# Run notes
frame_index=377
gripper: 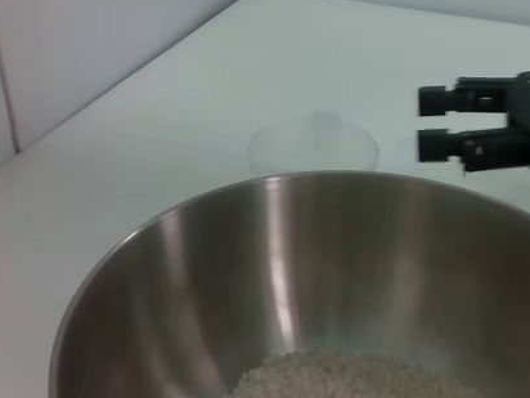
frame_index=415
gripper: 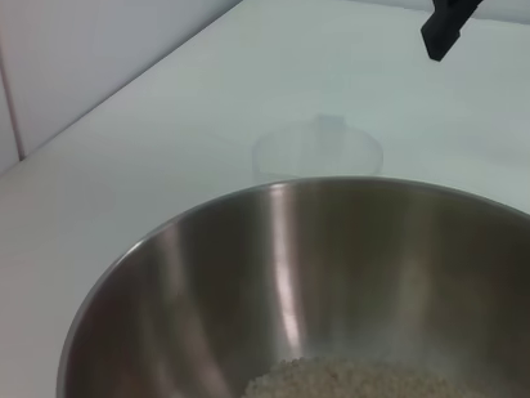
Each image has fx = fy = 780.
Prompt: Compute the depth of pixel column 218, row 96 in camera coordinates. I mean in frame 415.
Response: 0.645 metres

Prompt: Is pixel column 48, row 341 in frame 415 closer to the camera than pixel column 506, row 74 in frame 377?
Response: Yes

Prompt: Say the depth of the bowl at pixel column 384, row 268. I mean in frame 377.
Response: 0.382 metres

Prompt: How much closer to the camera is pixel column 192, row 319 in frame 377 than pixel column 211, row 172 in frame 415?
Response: 0.195 metres

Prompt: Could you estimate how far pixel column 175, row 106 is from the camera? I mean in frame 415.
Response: 0.631 metres

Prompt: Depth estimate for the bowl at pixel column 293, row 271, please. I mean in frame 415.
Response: 0.378 metres

